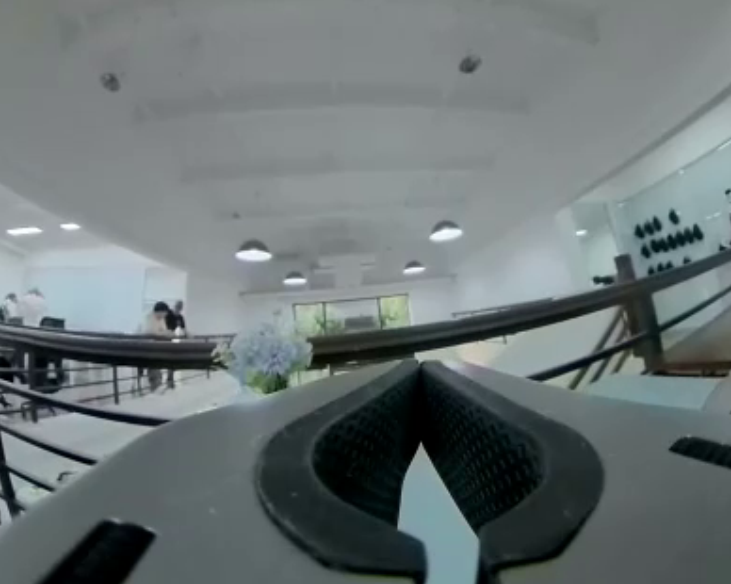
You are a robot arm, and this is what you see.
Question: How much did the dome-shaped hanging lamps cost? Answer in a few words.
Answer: Can't tell from the photo.

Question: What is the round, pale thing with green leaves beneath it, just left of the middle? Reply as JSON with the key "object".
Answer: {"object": "flowers"}

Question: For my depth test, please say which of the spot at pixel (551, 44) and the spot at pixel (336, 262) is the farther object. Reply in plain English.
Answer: Of the pair the spot at pixel (551, 44) and the spot at pixel (336, 262), the one farther out is the spot at pixel (336, 262).

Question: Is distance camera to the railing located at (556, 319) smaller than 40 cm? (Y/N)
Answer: N

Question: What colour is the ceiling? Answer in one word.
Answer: White

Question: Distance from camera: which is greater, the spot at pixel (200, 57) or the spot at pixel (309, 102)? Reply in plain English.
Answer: Checking the spot at pixel (200, 57) against the spot at pixel (309, 102), the farther from the camera turns out to be the spot at pixel (309, 102).

